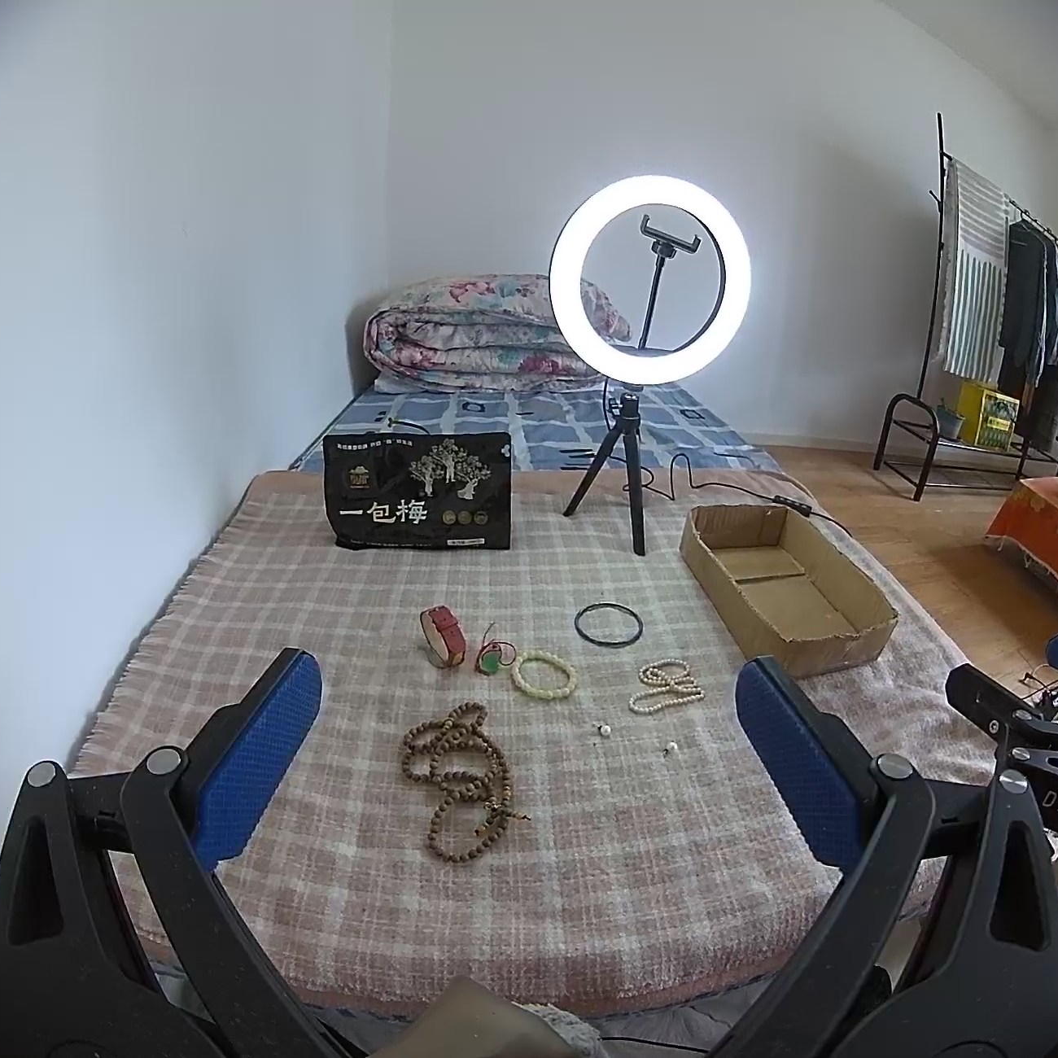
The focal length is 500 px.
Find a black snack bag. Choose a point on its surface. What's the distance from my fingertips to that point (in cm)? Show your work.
Where the fingertips would meet: at (522, 644), depth ≈ 13.1 cm
Black snack bag: at (392, 490), depth ≈ 60.8 cm
Ahead = object depth - fingertip depth = 60.8 - 13.1 = 47.7 cm
Right of the fingertips ≈ -16.1 cm
Down from the fingertips ≈ -6.3 cm
Straight-line distance = √(ahead² + right² + down²) = √(47.7² + (-16.1)² + (-6.3)²) = 50.7 cm
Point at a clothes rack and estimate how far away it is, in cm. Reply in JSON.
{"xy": [930, 439], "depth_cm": 154.1}
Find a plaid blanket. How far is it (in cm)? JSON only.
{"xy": [654, 880], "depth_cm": 26.6}
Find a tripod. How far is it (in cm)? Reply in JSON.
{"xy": [623, 431], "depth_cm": 63.9}
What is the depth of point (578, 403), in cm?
132.5
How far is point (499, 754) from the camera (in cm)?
36.2
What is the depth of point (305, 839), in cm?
28.0
